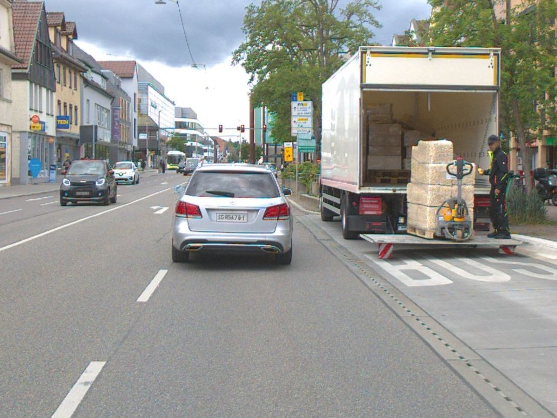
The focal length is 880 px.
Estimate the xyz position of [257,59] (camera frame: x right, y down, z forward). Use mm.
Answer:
(-1560, -10694, 65583)

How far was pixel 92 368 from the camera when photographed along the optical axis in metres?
6.65

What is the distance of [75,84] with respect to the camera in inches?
2789

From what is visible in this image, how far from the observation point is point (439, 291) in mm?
10753

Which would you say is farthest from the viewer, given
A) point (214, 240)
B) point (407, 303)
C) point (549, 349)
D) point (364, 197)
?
point (364, 197)

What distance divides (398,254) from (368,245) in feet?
7.62

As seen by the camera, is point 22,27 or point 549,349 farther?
point 22,27

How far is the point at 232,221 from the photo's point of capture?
482 inches

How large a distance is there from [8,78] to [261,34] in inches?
853

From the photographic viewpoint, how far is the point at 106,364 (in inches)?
265

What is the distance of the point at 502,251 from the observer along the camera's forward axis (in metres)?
14.4

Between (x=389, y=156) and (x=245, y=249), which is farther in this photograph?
(x=389, y=156)

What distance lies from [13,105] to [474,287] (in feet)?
158

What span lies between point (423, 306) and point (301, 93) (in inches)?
2092

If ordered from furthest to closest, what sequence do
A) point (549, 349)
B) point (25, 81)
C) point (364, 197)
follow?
1. point (25, 81)
2. point (364, 197)
3. point (549, 349)

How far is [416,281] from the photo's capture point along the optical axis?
11552 millimetres

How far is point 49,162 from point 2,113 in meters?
13.3

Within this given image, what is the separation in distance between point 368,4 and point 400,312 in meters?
69.2

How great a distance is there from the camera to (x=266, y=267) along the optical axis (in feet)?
42.8

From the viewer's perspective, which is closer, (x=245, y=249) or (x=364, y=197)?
(x=245, y=249)

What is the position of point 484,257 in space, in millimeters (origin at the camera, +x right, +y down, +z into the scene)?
(3274, 731, 14092)

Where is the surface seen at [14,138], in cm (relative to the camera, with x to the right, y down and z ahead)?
(-1660, -423, 5458)

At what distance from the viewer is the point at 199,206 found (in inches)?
483
